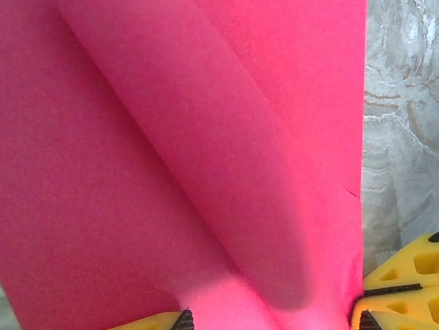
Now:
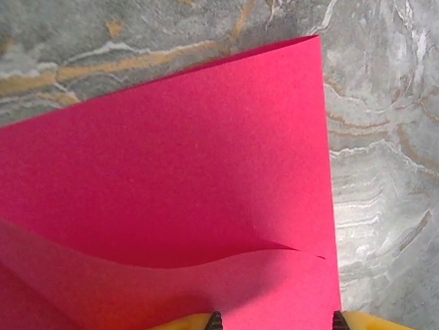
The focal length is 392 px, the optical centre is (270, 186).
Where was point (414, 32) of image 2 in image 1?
[425, 16]
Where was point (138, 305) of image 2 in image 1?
moved
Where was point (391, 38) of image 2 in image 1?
[405, 18]
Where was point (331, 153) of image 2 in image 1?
hidden
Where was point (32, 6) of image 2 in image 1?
out of view
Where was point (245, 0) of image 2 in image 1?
out of view
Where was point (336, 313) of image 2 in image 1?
on the gripper
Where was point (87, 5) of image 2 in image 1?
out of view
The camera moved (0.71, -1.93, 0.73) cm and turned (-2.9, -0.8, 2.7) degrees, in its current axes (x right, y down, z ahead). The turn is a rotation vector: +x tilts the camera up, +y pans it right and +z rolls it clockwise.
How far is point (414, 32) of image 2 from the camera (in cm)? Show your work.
Match in image 1: (425, 16)
Lens distortion: small
Without the rotation = (425, 16) rotated by (2.9, 0.8, -2.7) degrees = (426, -17)
Shift in y = -17 − 32 = -49 px
Pixels from centre = -17 − 186 = -203 px
Depth = (focal length × move down − pixels from centre × move ahead) ÷ shift = (392 × (-1.93) − (-203) × 0.73) ÷ (-49) = (-756.56 − (-148.19)) ÷ (-49) = -608.37 ÷ (-49) = 12.4 cm
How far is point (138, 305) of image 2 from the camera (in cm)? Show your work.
Match in image 1: it moved, so can't triangulate
Depth by eye ≈ 7.7 cm
